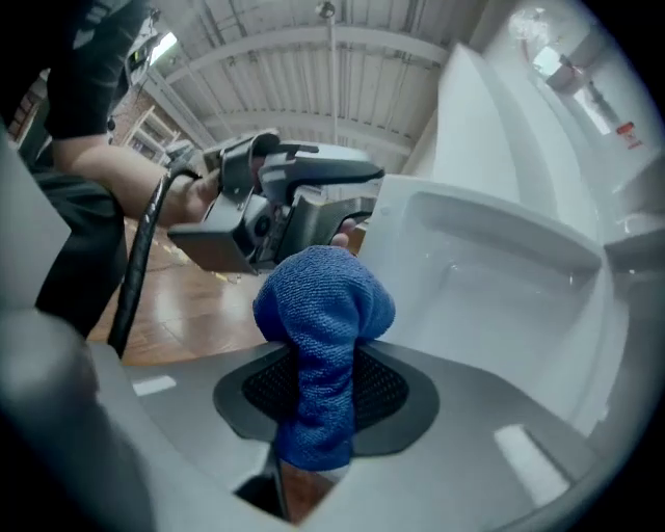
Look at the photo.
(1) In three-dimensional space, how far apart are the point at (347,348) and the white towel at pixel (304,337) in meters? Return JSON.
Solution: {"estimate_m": null}
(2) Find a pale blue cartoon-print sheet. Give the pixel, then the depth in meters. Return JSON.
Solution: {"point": null, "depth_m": null}
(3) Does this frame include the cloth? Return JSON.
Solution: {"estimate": true}
